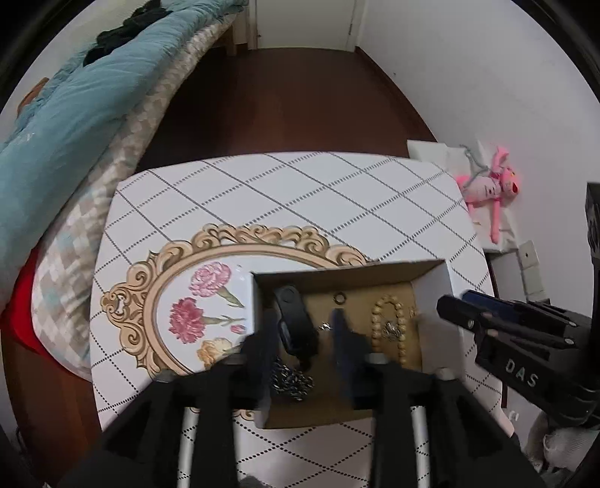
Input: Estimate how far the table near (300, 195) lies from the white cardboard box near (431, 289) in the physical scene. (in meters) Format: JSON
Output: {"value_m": 0.187}
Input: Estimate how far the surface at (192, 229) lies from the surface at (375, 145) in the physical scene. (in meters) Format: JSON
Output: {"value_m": 0.985}
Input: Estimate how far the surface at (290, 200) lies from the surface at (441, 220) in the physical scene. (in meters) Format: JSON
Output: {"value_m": 0.216}
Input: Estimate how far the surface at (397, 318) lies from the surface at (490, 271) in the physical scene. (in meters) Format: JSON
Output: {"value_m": 0.779}
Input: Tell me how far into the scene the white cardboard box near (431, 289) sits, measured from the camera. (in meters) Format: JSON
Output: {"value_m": 0.206}
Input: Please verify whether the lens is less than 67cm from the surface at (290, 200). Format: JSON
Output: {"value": true}
